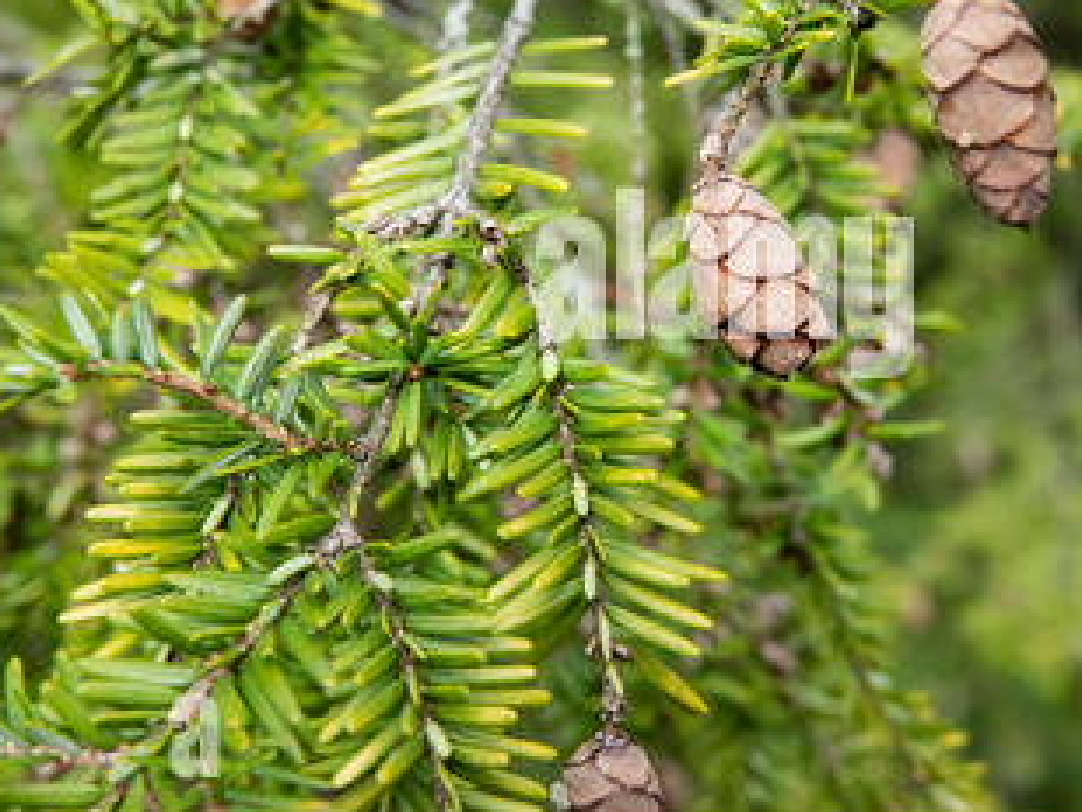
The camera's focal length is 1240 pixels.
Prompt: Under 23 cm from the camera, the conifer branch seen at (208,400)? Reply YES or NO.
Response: YES

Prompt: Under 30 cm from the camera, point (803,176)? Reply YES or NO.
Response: YES

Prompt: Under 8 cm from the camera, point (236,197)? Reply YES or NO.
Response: NO

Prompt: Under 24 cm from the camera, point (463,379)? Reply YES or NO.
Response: YES

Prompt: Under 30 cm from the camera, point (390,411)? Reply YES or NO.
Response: YES

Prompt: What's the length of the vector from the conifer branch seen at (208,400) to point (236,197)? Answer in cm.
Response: I get 5 cm.

